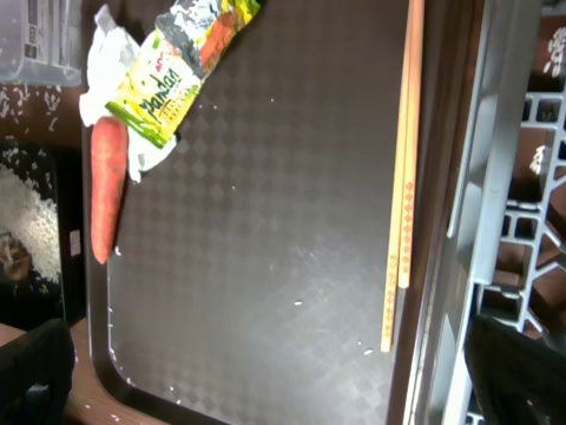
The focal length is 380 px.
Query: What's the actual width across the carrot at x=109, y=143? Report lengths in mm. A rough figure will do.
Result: 25
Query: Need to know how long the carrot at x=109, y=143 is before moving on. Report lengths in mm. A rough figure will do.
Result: 126
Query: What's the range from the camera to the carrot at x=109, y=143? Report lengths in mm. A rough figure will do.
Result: 315
